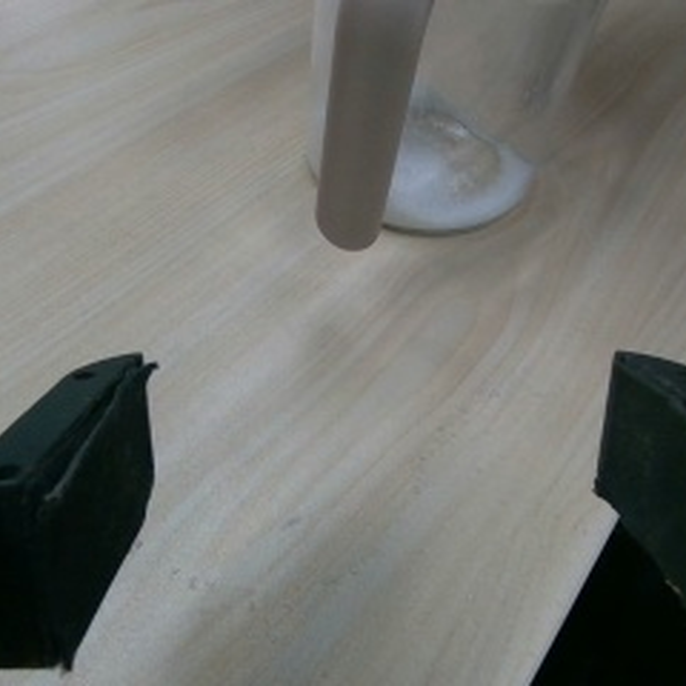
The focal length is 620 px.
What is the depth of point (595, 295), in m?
0.189
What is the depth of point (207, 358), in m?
0.164
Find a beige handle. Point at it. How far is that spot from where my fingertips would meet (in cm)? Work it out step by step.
Where the fingertips would meet: pixel (381, 384), depth ≈ 11.4 cm
Beige handle: pixel (390, 30), depth ≈ 11.9 cm
Forward = object depth − fingertip depth = 11.9 − 11.4 = 0.5 cm
Right of the fingertips ≈ 0.2 cm
Down from the fingertips ≈ -6.8 cm
Total distance = √(forward² + right² + down²) = √(0.5² + 0.2² + (-6.8)²) = 6.8 cm
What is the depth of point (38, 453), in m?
0.068
